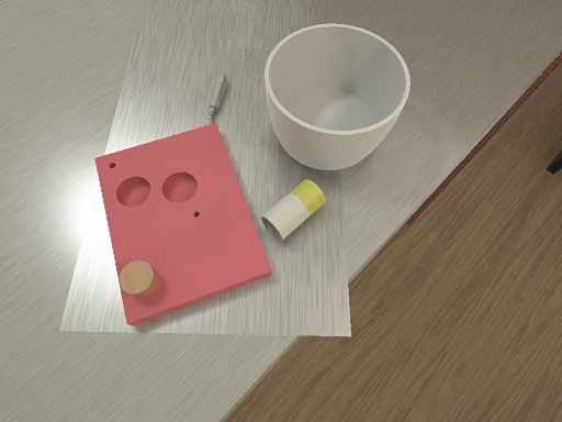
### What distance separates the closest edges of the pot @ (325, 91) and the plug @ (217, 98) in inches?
Approximately 2.2 inches

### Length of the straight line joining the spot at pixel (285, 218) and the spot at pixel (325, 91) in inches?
Approximately 6.1 inches

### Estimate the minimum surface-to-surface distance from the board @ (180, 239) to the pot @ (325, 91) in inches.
Approximately 1.8 inches

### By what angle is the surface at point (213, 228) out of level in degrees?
Approximately 0 deg

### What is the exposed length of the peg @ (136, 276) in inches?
Approximately 0.6 inches

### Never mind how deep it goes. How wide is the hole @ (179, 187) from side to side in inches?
Approximately 1.2 inches

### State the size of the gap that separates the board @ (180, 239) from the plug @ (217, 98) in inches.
Approximately 0.5 inches

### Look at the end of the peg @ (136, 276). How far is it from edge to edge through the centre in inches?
Approximately 1.0 inches

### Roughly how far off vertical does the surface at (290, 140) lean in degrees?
Approximately 8 deg

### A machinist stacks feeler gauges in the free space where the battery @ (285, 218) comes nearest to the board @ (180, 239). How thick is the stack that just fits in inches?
Approximately 0.3 inches

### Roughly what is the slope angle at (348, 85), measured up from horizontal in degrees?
Approximately 74 deg

